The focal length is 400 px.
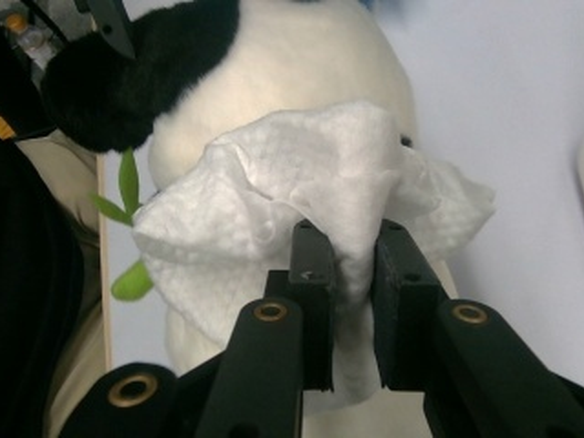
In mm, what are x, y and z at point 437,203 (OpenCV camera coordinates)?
(39, -4, 106)

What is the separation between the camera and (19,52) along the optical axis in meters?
1.20

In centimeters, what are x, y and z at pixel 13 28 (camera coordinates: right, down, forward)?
(-72.3, -49.7, 105.2)

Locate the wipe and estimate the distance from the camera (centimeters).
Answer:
(322, 172), 9.3 centimeters

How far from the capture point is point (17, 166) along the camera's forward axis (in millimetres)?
368

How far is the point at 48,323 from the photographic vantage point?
1.114ft

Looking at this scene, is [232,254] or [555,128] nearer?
[232,254]

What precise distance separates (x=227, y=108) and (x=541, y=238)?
213 millimetres

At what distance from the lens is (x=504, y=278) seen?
0.23 metres

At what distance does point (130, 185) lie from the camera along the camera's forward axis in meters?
0.28

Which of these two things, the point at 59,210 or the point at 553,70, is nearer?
the point at 553,70

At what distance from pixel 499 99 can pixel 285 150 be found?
247 millimetres

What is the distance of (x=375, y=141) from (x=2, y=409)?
378 millimetres

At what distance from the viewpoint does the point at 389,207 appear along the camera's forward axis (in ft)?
0.34

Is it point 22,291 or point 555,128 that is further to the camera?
point 22,291

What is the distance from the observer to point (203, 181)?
0.319ft

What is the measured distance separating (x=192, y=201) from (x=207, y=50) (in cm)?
6.6

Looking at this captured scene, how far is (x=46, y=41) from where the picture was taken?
112.8 cm
